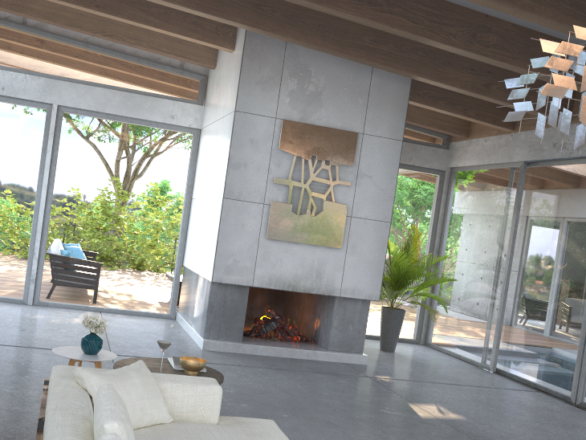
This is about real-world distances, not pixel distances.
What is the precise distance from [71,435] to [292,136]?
5695 mm

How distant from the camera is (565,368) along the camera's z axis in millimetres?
8149

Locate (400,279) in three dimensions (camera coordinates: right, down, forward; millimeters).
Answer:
(1458, 813, 9717)

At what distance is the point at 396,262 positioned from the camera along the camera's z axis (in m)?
9.81

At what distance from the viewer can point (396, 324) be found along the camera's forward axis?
9.69m

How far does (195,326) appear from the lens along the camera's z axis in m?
8.53

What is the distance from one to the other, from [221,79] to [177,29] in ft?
3.25

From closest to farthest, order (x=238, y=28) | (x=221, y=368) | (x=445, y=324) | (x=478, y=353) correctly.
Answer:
1. (x=221, y=368)
2. (x=238, y=28)
3. (x=478, y=353)
4. (x=445, y=324)

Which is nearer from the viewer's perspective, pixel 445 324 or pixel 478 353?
pixel 478 353

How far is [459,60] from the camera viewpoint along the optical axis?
802 centimetres

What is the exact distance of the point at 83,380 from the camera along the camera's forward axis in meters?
3.55

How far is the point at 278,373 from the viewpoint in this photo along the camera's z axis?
23.5 feet

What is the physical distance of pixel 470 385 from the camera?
814cm

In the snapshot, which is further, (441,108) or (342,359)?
(441,108)

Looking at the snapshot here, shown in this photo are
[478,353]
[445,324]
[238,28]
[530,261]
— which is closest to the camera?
[238,28]

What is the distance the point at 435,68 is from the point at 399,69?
43 cm

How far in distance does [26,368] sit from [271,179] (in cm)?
345

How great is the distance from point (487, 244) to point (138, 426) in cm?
713

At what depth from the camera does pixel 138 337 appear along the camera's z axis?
26.3 feet

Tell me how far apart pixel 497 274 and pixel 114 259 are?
16.8 ft

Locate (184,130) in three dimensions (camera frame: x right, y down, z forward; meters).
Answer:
(-1.50, -1.24, 9.83)

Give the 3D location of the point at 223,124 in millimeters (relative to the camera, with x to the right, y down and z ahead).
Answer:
(-819, -1117, 8403)

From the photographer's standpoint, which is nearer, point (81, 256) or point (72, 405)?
point (72, 405)
